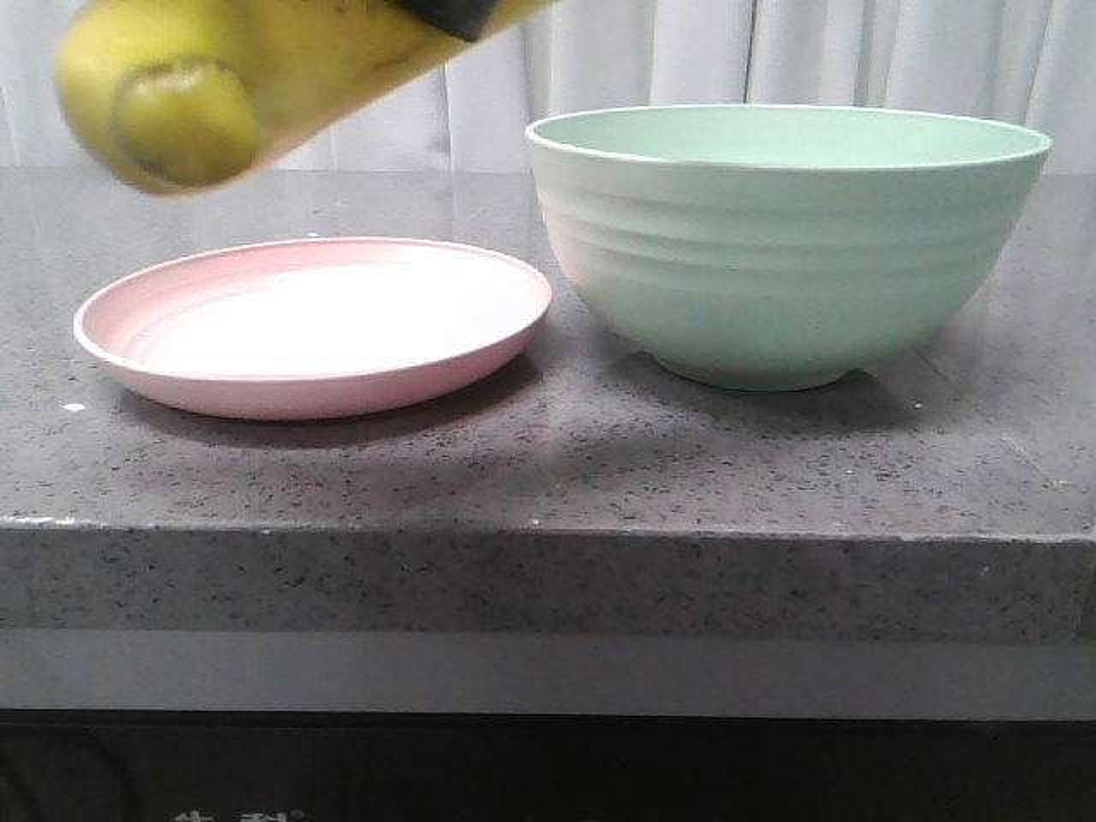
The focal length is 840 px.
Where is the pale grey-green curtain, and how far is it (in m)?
(1030, 64), 0.815 m
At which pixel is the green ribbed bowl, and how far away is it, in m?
(740, 245), 0.267 m
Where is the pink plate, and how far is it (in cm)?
(201, 331), 40.0 cm
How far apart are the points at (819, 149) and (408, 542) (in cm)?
30.0
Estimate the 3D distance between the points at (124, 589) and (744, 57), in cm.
72.2
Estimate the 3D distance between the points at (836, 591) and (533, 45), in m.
0.717
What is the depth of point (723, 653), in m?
0.293
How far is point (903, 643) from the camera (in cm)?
29.1
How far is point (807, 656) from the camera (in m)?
0.293
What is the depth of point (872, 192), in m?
0.255
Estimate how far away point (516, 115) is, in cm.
81.3
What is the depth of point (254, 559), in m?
0.258
